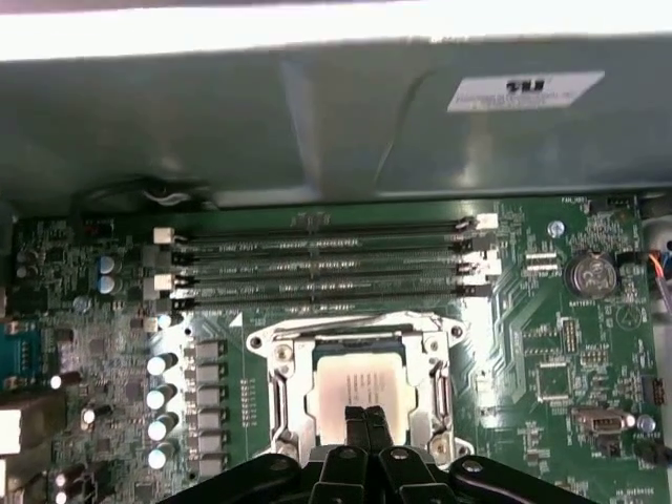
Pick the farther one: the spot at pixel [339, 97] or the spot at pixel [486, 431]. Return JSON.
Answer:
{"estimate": "spot at pixel [486, 431]"}
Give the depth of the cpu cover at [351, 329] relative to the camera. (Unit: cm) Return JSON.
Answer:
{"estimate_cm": 19.3}
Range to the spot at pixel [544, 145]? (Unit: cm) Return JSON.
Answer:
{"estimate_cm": 13.3}
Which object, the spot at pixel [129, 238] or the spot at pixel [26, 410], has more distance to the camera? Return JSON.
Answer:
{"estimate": "spot at pixel [129, 238]"}
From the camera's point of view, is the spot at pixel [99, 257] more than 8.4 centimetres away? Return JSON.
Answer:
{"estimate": true}
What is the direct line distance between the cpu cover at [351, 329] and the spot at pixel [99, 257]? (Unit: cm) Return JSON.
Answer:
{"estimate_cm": 12.4}
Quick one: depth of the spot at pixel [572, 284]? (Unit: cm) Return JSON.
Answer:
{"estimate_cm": 19.5}
